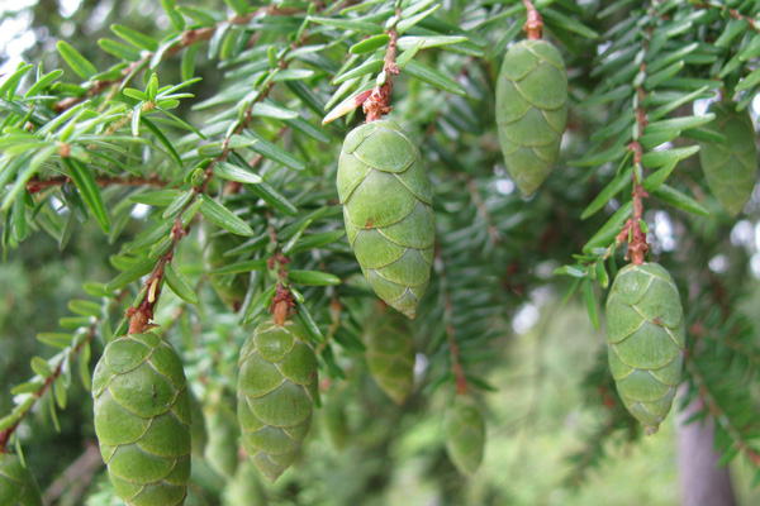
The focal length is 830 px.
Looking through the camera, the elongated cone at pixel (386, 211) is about 9.3 centimetres away.
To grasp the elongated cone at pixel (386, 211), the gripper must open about 1.0 centimetres.
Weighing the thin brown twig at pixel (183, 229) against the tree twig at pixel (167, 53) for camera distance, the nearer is the thin brown twig.
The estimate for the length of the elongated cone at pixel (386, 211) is 2.2 centimetres.
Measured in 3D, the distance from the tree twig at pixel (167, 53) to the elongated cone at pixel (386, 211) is 5.9 centimetres.
